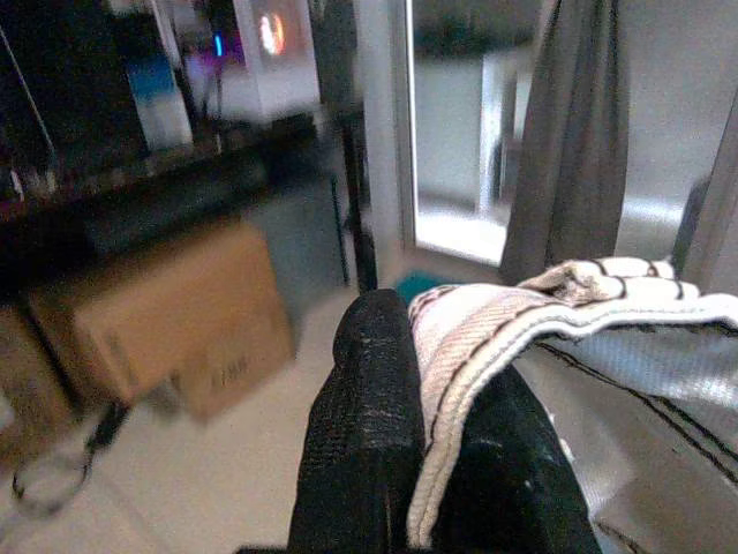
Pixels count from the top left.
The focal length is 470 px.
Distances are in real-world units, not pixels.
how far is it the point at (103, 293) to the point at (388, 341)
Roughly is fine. Around 0.97 m.
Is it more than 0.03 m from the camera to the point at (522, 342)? yes
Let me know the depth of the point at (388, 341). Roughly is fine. Approximately 0.07 m.
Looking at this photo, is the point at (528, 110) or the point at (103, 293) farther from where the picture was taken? That would be the point at (528, 110).
